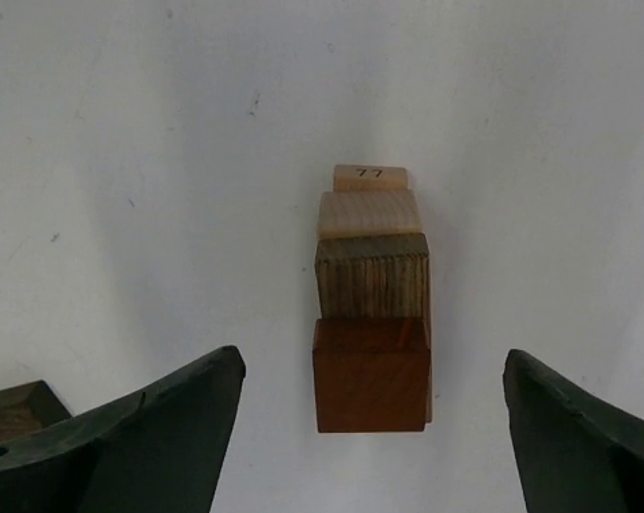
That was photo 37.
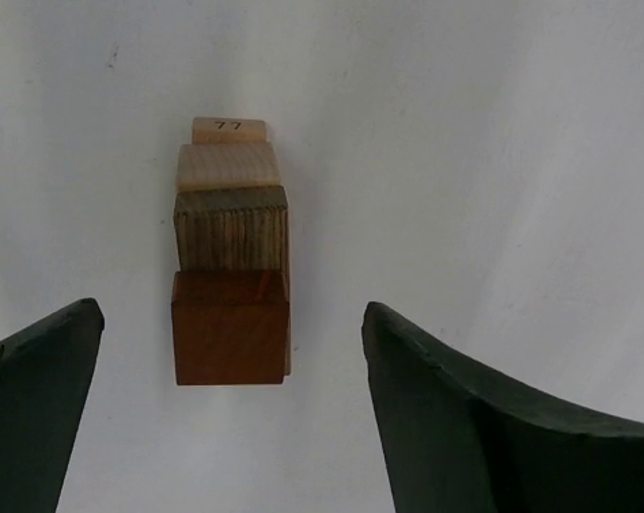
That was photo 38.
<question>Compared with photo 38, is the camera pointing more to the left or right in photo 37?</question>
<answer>left</answer>
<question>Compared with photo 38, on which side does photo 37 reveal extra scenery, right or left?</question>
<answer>left</answer>
